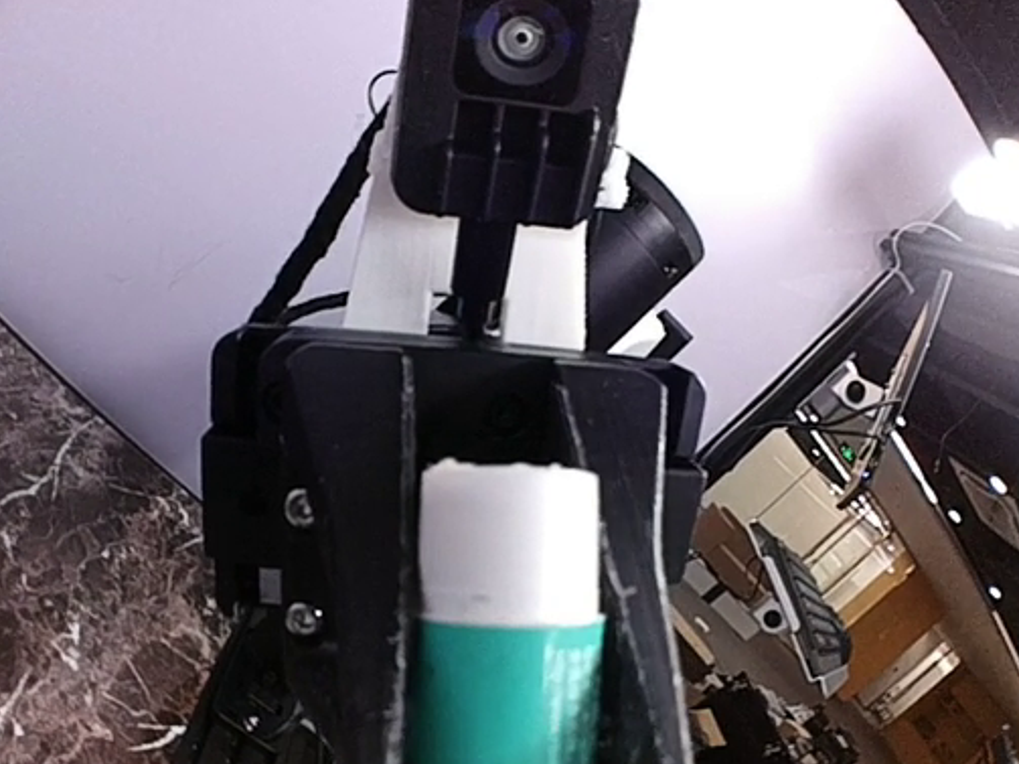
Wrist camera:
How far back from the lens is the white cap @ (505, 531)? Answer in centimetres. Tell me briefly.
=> Depth: 7.2 cm.
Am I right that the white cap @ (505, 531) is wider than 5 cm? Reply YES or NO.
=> NO
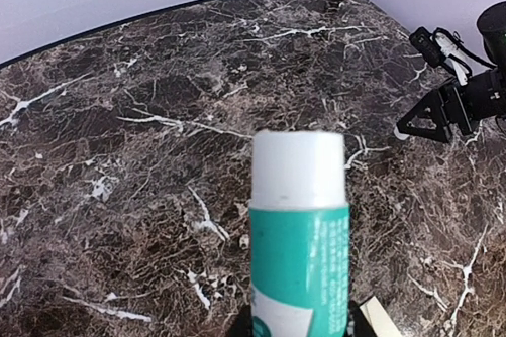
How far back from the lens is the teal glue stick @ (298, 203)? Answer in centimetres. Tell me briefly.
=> Depth: 7.1 cm.
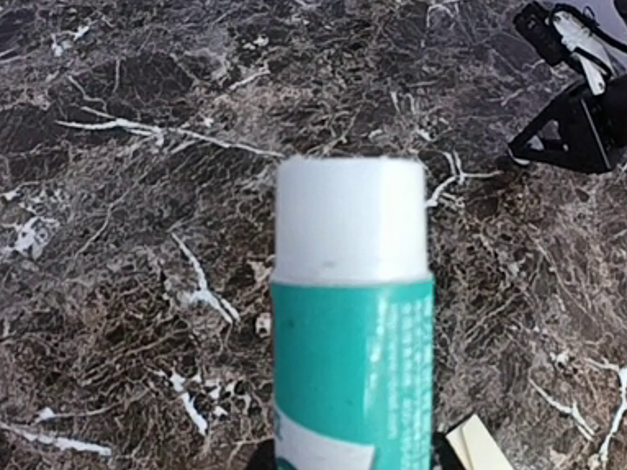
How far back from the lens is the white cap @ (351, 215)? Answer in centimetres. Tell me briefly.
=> Depth: 7.3 cm.
